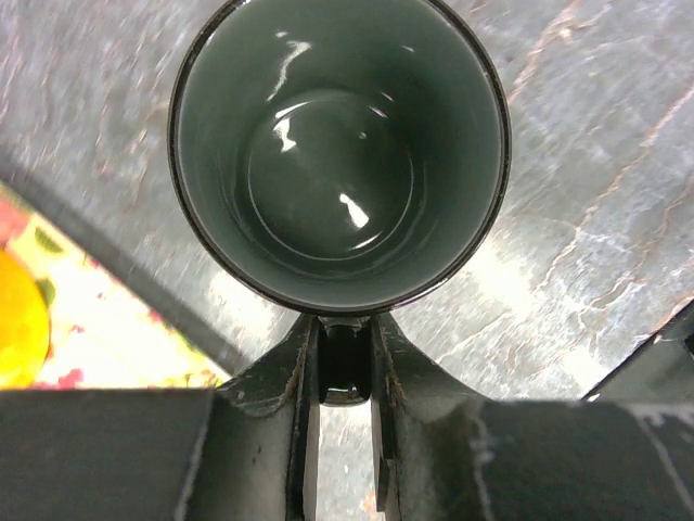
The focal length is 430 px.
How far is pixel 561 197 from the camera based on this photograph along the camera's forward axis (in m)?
0.208

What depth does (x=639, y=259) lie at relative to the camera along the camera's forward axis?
0.216m

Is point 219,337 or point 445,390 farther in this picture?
point 219,337

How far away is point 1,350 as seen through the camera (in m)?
0.175

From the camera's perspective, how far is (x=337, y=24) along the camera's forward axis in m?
0.122

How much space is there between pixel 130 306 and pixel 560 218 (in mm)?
212

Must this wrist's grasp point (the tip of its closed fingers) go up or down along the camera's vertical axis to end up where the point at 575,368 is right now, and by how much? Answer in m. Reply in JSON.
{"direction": "down", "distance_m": 0.038}

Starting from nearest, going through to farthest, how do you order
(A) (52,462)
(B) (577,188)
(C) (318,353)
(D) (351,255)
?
(A) (52,462) → (C) (318,353) → (D) (351,255) → (B) (577,188)

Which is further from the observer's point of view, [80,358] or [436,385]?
[80,358]

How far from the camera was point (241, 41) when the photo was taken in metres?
0.114

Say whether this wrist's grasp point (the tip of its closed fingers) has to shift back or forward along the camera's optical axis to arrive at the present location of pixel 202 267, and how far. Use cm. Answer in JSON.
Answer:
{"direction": "forward", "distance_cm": 5.2}

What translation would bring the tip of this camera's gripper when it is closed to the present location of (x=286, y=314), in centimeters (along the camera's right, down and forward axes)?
(-3.1, 0.7, 5.9)

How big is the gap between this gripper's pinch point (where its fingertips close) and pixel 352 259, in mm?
22

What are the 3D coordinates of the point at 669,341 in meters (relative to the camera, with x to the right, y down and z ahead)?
(0.169, 0.042, 0.225)

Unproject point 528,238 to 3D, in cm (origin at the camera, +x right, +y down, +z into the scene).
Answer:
(8.7, -1.2, 21.0)

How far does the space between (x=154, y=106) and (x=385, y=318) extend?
0.473 feet

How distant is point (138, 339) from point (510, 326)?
0.184 m

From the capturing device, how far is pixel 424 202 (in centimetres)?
15.1

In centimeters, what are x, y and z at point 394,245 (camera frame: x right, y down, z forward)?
(1.5, -0.6, 15.5)

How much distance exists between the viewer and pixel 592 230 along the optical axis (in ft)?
0.695

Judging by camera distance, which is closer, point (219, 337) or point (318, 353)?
point (318, 353)

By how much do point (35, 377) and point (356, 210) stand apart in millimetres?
172

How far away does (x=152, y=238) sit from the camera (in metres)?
0.197

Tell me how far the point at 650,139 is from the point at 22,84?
0.953 feet

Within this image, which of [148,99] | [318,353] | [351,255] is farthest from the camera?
[148,99]

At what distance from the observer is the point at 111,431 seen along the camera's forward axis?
32 mm

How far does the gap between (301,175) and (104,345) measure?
131 millimetres
